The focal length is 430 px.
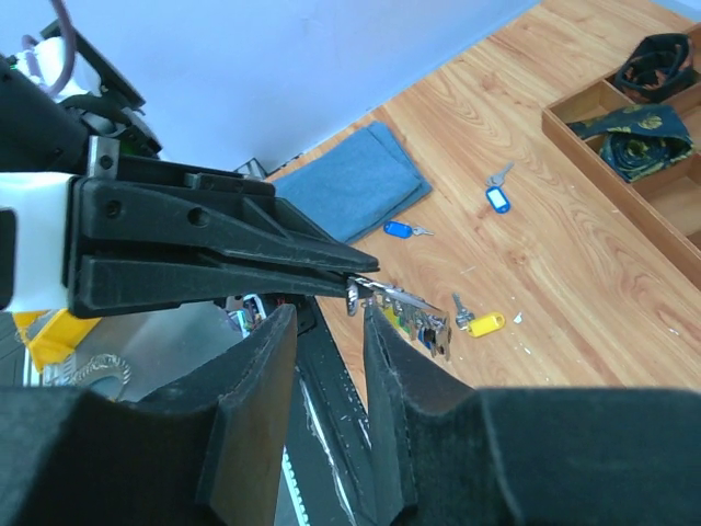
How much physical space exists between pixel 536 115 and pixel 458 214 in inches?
8.19

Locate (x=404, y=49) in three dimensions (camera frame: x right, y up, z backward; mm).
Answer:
(109, 399, -805)

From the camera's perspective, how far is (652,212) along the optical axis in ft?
1.586

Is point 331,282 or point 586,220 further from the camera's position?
point 586,220

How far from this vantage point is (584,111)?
0.622 meters

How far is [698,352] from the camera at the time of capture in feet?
1.464

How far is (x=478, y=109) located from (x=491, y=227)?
23.5 cm

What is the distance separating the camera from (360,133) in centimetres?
75.8

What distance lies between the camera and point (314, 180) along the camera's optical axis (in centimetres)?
75.3

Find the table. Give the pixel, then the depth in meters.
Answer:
(548, 329), 0.512 meters

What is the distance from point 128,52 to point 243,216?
589 mm

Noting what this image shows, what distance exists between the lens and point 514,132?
0.664m

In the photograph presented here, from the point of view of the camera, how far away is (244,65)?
0.722 meters

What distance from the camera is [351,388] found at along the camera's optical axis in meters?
0.569

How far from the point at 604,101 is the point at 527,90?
0.124 metres

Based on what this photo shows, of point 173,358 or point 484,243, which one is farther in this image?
point 173,358

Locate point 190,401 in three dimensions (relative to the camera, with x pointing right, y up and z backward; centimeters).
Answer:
(-2.5, -2.3, -6.7)

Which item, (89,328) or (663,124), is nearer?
(663,124)
